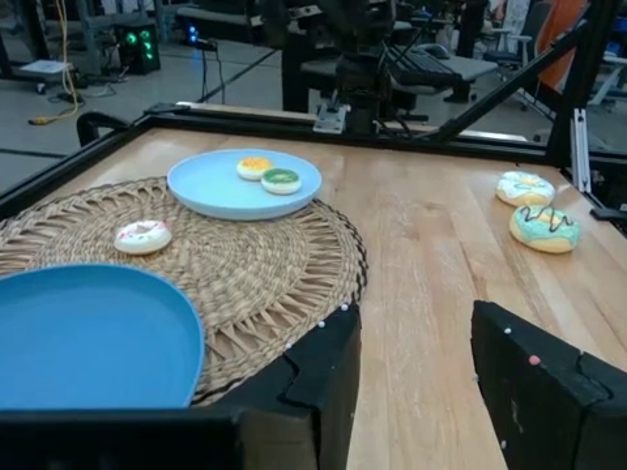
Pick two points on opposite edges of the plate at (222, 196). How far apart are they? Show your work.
Physical size ≈ 17.9 cm
Opposite edges: (169, 184), (320, 184)
Apparent size = 320 − 169 = 151 px
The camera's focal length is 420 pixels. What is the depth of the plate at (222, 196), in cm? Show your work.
Distance from the camera = focal length × physical size ÷ apparent size = 420 × 17.9 ÷ 151 = 49.8 cm
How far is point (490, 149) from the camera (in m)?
0.752
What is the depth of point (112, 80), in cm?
361.2
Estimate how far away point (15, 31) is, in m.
3.595
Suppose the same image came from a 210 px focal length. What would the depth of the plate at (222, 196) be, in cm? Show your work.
Distance from the camera = focal length × physical size ÷ apparent size = 210 × 17.9 ÷ 151 = 24.9 cm
